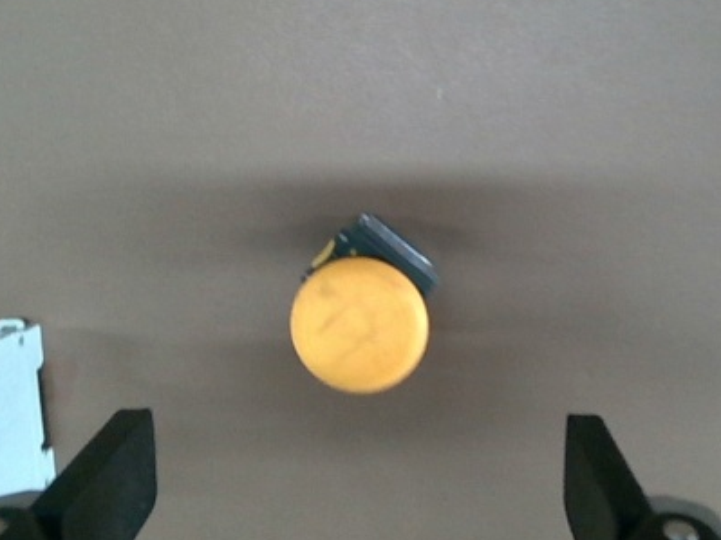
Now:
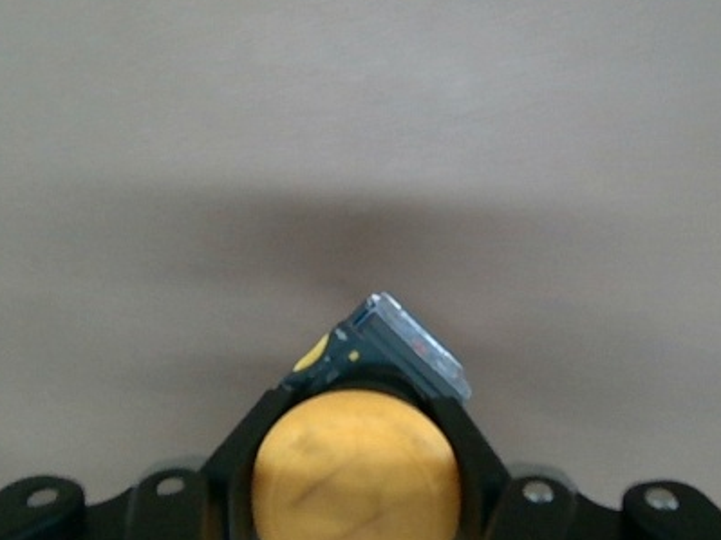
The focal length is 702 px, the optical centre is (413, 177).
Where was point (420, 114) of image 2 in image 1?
[486, 1]
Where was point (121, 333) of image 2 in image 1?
[234, 229]
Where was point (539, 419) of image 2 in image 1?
[623, 277]
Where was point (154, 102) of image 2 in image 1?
[242, 14]
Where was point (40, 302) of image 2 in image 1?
[159, 208]
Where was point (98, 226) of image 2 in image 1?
[203, 134]
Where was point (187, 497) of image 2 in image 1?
on the gripper
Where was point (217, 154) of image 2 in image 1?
[304, 57]
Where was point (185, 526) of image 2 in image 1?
on the gripper
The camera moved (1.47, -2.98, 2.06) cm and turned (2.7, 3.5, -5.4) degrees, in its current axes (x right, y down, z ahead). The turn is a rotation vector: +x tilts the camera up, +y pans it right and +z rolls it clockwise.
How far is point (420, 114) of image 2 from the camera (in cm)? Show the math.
Match in image 1: (486, 1)
Lens distortion: small
Without the rotation = (486, 1) rotated by (-2.7, -3.5, 5.4) degrees = (457, 42)
Parallax in y = 42 - 114 = -72 px
Pixels from centre = 42 - 177 = -135 px
Depth = (focal length · move down - pixels from centre · move ahead) / parallax = (702 · (-2.98) - (-135) · 2.06) / (-72) = (-2091.96 - (-278.1)) / (-72) = -1813.86 / (-72) = 25.2 cm
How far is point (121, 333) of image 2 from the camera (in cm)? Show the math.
Match in image 1: (234, 229)
Lens distortion: small
Without the rotation = (234, 229) rotated by (-2.7, -3.5, 5.4) degrees = (181, 244)
Parallax in y = 244 - 333 = -89 px
Pixels from centre = 244 - 177 = 67 px
Depth = (focal length · move down - pixels from centre · move ahead) / parallax = (702 · (-2.98) - 67 · 2.06) / (-89) = (-2091.96 - 138.02) / (-89) = -2229.98 / (-89) = 25.1 cm
